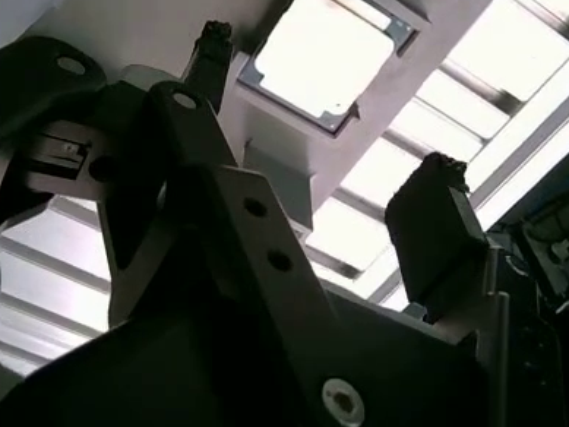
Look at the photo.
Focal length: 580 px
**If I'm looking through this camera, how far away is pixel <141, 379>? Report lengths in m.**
Depth: 0.065 metres.

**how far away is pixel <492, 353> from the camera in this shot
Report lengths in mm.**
Roughly 88 millimetres from the viewpoint.

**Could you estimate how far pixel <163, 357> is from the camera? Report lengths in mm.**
It's roughly 69 millimetres from the lens.

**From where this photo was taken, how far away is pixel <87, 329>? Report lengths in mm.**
Maybe 345 millimetres.

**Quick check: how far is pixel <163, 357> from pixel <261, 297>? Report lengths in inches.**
About 0.5 inches apart.

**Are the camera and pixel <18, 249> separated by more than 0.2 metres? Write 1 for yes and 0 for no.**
1

